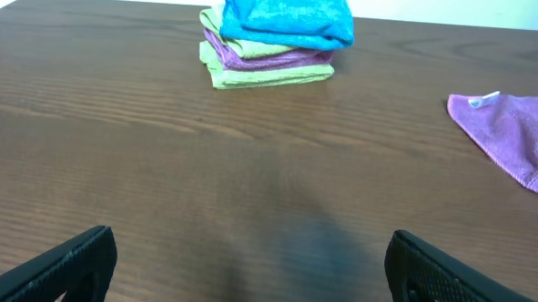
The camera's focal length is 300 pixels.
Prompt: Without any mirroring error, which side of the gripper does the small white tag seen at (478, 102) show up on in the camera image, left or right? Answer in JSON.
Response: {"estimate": "right"}

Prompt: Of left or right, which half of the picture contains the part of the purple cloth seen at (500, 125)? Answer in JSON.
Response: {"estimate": "right"}

